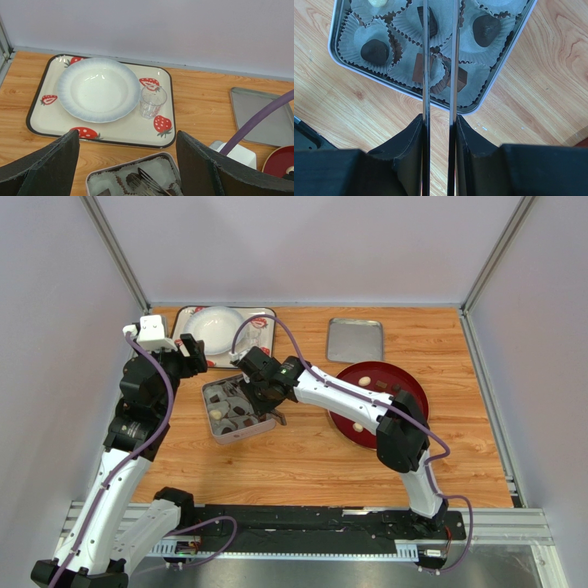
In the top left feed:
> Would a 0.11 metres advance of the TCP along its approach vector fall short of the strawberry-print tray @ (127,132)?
yep
